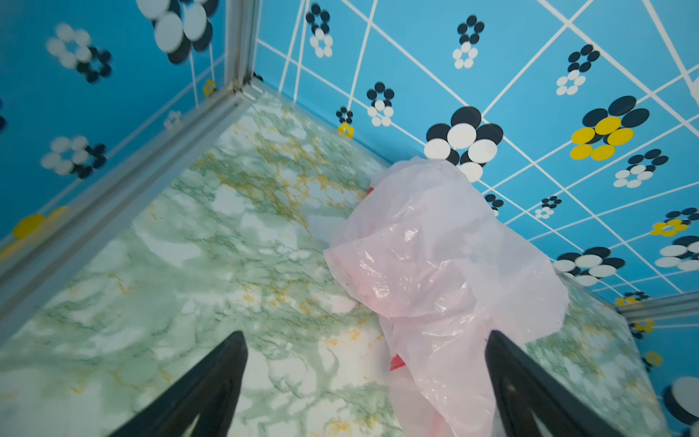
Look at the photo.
Prompt: From where this photo was taken, how far away is pixel 209,299? Tell me briefly.
Response: The image puts pixel 209,299 at a depth of 28.6 centimetres.

Prompt: Given pixel 161,107 and pixel 614,234, return the one closer to the camera. Answer in a sentence.
Response: Between pixel 161,107 and pixel 614,234, the one that comes first in depth is pixel 161,107.

Prompt: Judge whether pixel 260,204 lies more than 20 centimetres away from the camera.
Response: Yes.

Prompt: Could you check which is nearer to the camera, pixel 421,86 or pixel 497,181? Answer in a sentence.
Response: Looking at pixel 421,86 and pixel 497,181, the camera sits closer to pixel 421,86.

Prompt: Camera distance of pixel 170,344? Tell me briefly.
Response: The scene depth at pixel 170,344 is 25.3 centimetres.

